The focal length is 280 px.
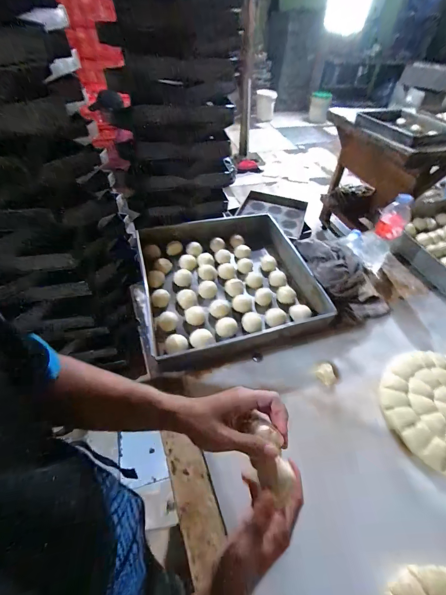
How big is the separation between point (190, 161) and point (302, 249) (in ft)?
2.508

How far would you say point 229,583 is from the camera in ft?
1.005

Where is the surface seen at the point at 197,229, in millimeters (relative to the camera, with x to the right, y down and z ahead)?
(-76, -207, 846)

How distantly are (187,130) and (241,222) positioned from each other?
1.799 feet

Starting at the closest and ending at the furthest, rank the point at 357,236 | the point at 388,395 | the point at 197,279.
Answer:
the point at 388,395, the point at 197,279, the point at 357,236

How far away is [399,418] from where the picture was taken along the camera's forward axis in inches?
21.15

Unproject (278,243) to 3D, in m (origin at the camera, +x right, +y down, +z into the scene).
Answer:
(0.155, -0.153, 0.771)

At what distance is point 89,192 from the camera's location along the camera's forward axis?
4.847 ft

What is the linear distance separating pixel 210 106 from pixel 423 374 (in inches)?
46.53

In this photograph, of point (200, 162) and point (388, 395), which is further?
point (200, 162)

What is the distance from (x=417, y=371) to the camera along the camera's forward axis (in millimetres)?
604

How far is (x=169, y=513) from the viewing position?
1208mm

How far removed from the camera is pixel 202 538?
44.5cm

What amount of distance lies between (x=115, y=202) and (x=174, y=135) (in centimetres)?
58.6

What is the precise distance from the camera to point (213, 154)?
120.8 cm

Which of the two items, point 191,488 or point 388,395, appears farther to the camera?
point 388,395

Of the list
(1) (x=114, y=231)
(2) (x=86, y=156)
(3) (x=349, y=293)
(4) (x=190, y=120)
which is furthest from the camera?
(1) (x=114, y=231)

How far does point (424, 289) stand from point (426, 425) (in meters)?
0.429

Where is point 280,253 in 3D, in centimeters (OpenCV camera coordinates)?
(16.2, -12.7, 77.9)

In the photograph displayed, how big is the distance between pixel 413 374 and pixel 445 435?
4.80 inches

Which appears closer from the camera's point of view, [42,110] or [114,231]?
[42,110]

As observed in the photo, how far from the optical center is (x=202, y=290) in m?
0.737

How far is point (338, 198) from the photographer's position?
2.277 metres
